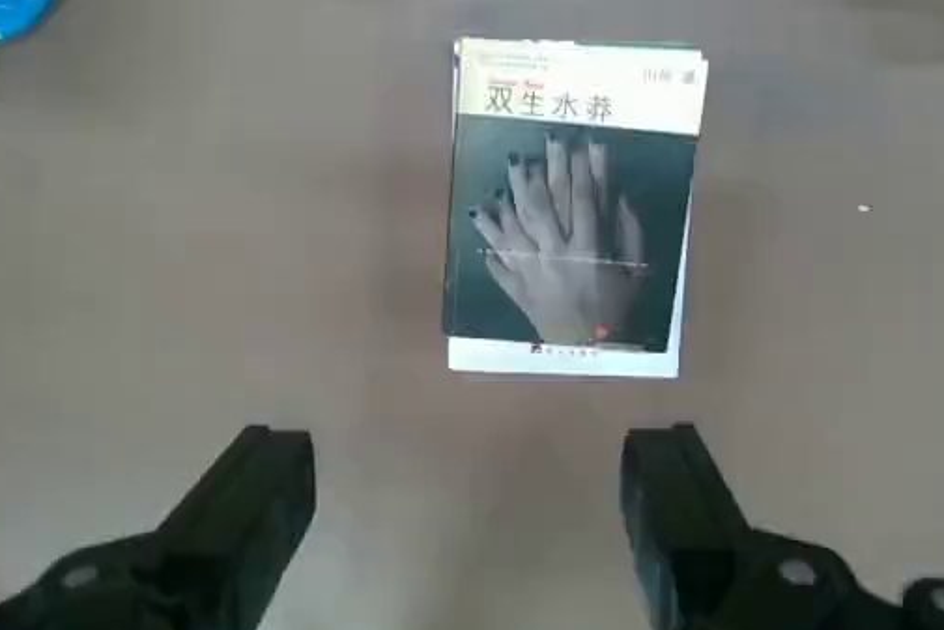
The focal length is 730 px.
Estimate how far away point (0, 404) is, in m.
0.584
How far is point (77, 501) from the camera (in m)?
0.603
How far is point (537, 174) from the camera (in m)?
0.496
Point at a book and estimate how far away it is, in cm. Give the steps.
Location: (574, 137)
Edges: (566, 375), (581, 43)
Apparent span = √((581 − 566)² + (375 − 43)²) = 332 px
Actual span ≈ 23.6 cm
Depth = focal length × actual span ÷ apparent span = 730 × 23.6 ÷ 332 = 51.9 cm
